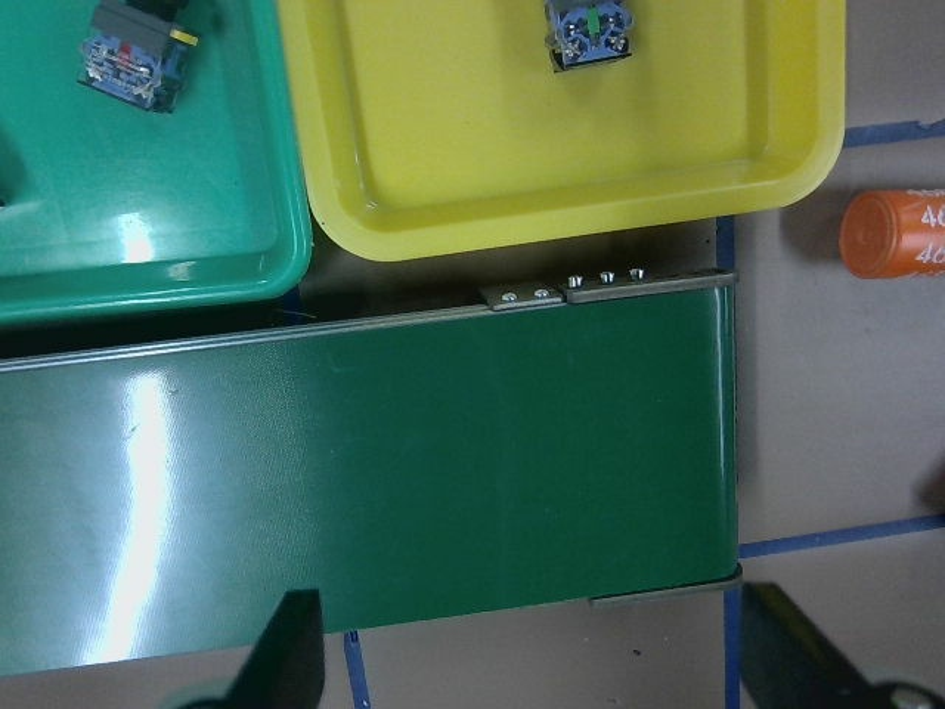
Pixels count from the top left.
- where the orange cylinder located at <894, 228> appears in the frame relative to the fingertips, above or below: above
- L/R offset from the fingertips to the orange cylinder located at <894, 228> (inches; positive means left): -7.6
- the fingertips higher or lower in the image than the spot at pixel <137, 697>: higher
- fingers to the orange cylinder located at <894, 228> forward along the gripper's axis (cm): 18.7
